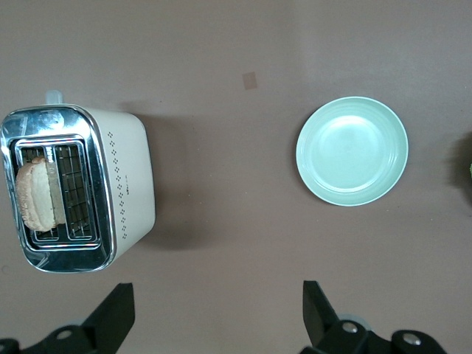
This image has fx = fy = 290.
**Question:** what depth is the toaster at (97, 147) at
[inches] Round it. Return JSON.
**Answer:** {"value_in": 15}

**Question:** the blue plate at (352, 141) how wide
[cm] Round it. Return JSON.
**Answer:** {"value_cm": 20}

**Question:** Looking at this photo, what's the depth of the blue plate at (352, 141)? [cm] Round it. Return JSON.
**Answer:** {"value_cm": 53}

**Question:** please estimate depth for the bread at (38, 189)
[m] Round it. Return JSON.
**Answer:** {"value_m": 0.38}

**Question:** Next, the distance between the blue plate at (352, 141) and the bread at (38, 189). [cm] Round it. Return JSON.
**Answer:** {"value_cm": 51}

